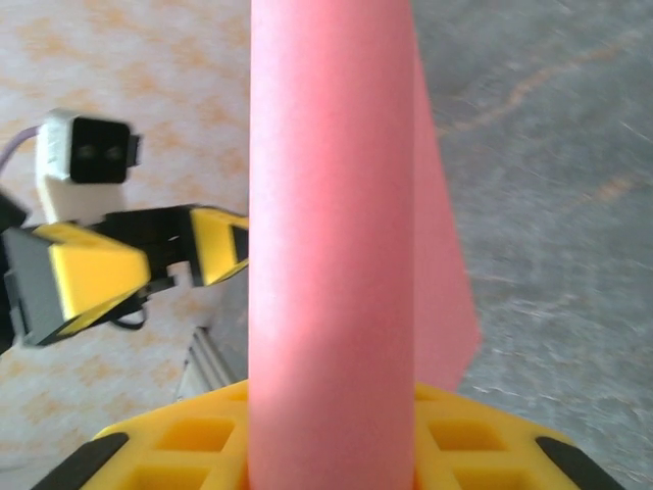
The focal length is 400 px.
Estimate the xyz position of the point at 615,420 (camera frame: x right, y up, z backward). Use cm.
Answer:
(16.0, -10.0, -22.1)

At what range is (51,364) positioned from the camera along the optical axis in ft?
2.163

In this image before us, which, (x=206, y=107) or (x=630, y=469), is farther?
(x=206, y=107)

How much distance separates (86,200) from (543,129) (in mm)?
321

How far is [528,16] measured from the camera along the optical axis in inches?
12.79

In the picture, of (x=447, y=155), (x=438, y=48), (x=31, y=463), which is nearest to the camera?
(x=447, y=155)

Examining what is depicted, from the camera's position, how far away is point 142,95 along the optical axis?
63.4 cm

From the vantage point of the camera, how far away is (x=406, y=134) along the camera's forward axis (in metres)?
0.053

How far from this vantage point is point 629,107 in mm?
250

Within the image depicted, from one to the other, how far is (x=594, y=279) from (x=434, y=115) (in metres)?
0.212

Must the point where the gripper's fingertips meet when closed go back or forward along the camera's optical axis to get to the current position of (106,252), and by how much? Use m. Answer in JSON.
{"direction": "forward", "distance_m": 0.088}

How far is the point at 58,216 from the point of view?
24.4cm

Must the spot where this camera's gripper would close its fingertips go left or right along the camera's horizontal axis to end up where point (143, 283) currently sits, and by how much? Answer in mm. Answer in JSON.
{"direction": "left", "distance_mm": 89}

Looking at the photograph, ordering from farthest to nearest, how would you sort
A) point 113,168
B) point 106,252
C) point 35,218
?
1. point 35,218
2. point 113,168
3. point 106,252

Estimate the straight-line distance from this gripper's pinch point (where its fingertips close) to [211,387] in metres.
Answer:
0.634

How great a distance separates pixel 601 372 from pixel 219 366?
21.92 inches

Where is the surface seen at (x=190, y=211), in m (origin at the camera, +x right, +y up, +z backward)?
(-0.104, 0.022, -0.294)

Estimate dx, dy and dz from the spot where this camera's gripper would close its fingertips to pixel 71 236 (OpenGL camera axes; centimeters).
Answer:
(-12.6, 3.8, -9.9)

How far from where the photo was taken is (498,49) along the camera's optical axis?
34.2 cm

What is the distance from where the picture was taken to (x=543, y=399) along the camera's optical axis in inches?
9.96

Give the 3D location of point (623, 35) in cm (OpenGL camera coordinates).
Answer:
(19.4, 13.7, -26.2)

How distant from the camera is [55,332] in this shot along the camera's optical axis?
0.612 ft

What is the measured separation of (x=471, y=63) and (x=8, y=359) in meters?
0.773

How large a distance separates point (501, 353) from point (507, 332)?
0.016 metres

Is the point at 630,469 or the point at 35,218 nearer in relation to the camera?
the point at 630,469

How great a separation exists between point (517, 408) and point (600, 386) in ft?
0.178

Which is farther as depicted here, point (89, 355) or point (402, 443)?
point (89, 355)
